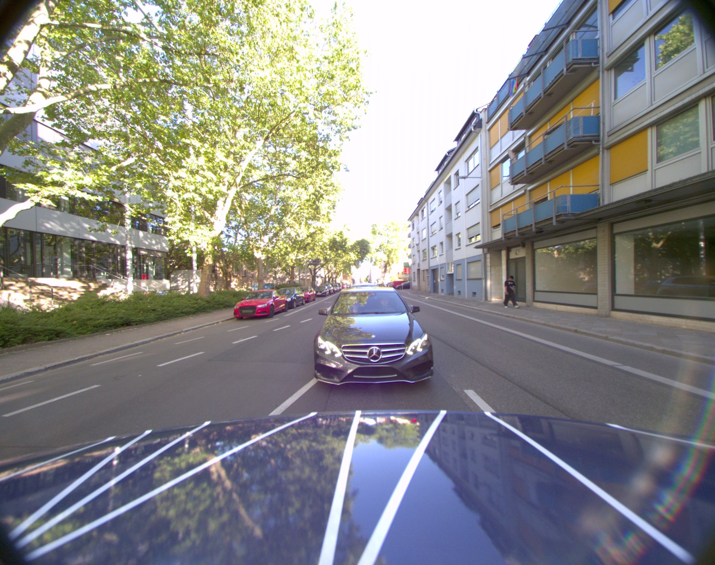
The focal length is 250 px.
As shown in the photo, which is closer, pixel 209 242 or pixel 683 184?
pixel 683 184

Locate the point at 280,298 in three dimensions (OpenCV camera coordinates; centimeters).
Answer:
(-447, 76, 1440)

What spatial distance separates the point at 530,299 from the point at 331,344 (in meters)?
13.2

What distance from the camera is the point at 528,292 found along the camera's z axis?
13141mm

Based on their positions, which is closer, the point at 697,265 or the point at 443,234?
the point at 697,265

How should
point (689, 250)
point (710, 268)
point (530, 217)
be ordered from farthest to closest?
point (710, 268) → point (689, 250) → point (530, 217)

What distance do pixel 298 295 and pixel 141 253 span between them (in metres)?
18.7

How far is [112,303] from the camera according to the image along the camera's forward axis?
10039 millimetres

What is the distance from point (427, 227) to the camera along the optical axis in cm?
3309

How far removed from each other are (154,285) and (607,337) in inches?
1331

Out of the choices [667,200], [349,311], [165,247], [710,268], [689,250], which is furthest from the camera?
[165,247]

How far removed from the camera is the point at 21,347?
21.5 feet

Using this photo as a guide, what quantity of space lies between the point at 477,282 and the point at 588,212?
1032 cm

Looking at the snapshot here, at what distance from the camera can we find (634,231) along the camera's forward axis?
8.05 metres

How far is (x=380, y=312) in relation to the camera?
5754 mm

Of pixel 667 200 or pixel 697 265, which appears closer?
pixel 667 200

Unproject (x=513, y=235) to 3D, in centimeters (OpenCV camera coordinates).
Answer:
(743, -241, 1209)

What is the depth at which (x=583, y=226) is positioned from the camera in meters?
9.78

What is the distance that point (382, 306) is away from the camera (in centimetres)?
554

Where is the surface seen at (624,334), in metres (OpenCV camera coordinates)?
(7.43, 1.38, 7.02)

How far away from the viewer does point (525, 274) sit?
1344cm

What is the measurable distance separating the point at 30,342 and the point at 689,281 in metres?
26.2

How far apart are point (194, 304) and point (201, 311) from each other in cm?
54
